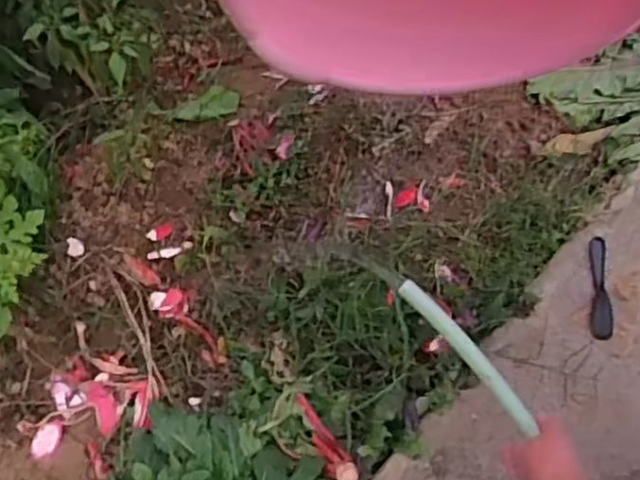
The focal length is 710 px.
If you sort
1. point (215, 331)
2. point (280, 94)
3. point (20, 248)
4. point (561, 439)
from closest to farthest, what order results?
point (561, 439) < point (20, 248) < point (215, 331) < point (280, 94)

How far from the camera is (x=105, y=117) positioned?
96.1 centimetres

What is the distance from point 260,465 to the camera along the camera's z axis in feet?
2.513

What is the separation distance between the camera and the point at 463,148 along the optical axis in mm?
986

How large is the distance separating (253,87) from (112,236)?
285 mm

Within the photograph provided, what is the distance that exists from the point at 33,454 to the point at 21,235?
25.3cm

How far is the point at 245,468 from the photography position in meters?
0.755

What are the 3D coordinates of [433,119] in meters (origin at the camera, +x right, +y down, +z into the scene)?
(0.158, -0.168, 0.996)

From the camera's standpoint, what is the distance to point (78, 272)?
0.893 m

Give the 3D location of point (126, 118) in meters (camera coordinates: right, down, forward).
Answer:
(-0.253, -0.159, 0.929)

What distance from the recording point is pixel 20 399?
0.813m

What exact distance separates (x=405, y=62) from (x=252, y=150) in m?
0.261

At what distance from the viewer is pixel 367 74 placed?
74.9 cm

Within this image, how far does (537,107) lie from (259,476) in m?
0.635

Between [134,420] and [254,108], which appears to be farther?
[254,108]

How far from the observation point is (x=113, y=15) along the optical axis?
0.725 meters

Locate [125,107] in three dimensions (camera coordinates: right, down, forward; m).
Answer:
(-0.256, -0.175, 0.936)

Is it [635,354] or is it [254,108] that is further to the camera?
[254,108]

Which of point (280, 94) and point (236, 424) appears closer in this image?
point (236, 424)

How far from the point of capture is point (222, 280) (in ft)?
2.873

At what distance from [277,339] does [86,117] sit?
40.9 centimetres

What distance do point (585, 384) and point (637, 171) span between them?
1.001 feet

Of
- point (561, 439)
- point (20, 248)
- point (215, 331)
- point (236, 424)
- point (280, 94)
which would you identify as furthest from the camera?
point (280, 94)
